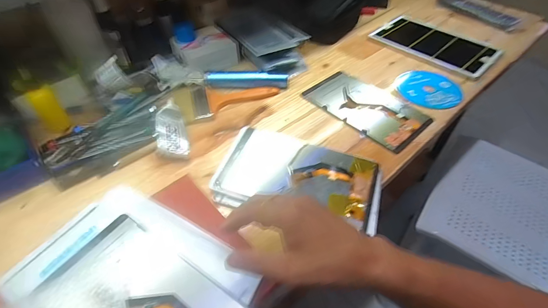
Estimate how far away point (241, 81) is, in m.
0.546
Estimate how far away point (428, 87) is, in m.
0.573
